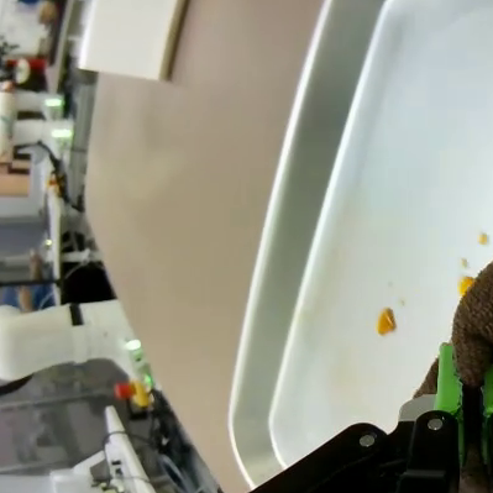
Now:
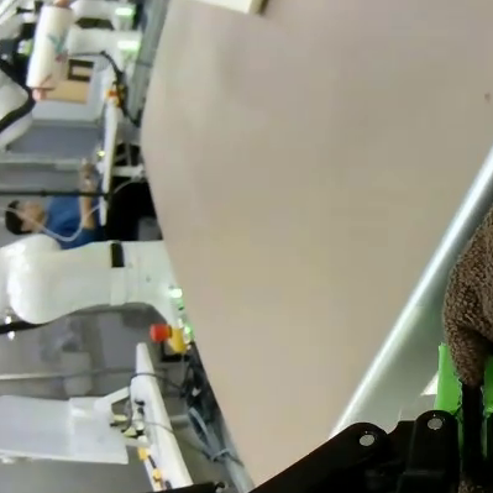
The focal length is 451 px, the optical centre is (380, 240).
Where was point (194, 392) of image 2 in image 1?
[163, 441]
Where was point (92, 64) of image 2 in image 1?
[29, 157]
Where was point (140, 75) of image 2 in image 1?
[76, 162]
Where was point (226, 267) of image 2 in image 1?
[164, 284]
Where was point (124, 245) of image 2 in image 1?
[81, 306]
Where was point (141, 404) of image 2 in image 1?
[117, 464]
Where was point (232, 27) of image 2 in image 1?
[149, 95]
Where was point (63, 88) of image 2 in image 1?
[6, 182]
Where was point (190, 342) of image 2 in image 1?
[152, 391]
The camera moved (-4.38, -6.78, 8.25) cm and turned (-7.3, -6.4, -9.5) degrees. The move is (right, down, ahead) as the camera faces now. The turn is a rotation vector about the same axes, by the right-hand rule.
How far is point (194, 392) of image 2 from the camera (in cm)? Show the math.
Match in image 1: (163, 441)
Lens distortion: too large to triangulate
Estimated depth ≈ 86.4 cm
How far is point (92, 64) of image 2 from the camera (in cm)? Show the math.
Match in image 1: (29, 157)
Lens distortion: too large to triangulate
Estimated depth ≈ 221.2 cm
